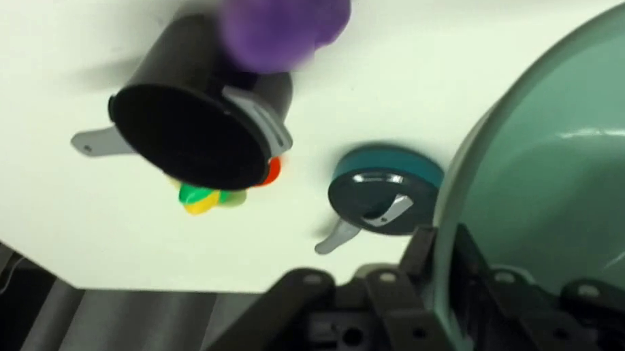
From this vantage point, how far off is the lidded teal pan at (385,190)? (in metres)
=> About 0.467 m
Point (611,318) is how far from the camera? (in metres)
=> About 0.106 m
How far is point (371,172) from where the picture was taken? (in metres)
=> About 0.453 m
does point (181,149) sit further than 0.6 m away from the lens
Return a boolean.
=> False
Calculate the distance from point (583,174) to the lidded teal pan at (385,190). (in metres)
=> About 0.284 m
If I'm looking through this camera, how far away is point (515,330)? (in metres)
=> About 0.101 m
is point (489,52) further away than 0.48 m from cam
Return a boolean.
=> False
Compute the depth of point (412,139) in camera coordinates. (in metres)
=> About 0.444 m
